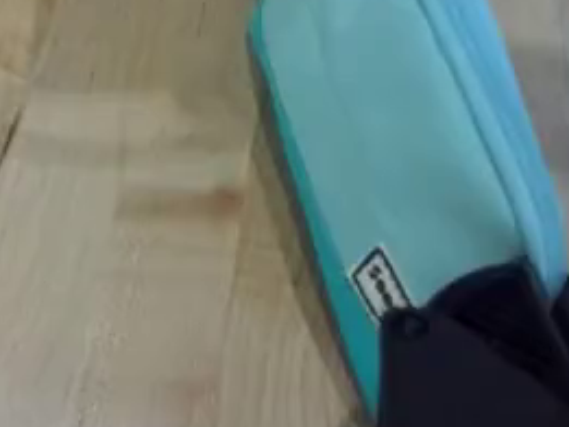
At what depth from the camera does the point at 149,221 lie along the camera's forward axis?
0.301m

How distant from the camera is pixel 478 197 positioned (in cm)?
20.5

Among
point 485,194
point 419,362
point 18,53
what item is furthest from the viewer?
point 18,53

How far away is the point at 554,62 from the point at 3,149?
24.0 centimetres

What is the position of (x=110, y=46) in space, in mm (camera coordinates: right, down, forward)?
(-72, -70, 343)

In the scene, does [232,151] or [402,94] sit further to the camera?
[232,151]

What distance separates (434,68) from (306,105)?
0.146 feet

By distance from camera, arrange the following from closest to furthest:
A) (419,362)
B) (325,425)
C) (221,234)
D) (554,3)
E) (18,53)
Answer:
(419,362)
(325,425)
(221,234)
(18,53)
(554,3)

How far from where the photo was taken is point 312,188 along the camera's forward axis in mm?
247

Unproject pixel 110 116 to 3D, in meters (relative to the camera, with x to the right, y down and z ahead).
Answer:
(-0.068, -0.039, 0.324)

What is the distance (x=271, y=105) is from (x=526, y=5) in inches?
5.57

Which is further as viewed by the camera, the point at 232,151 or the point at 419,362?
the point at 232,151

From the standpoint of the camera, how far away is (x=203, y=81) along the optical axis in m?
0.337

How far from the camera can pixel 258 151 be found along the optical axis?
32.1cm

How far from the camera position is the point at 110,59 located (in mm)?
339

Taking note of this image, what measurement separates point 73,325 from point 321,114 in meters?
0.114

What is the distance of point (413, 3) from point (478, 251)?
0.236ft

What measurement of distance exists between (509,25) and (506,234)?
0.652ft

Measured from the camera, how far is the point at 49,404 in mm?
264

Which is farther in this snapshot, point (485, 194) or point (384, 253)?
point (384, 253)

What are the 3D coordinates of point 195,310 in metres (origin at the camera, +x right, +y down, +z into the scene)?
(-0.031, 0.034, 0.284)

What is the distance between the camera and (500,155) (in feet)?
0.661

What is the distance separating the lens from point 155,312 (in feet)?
0.927
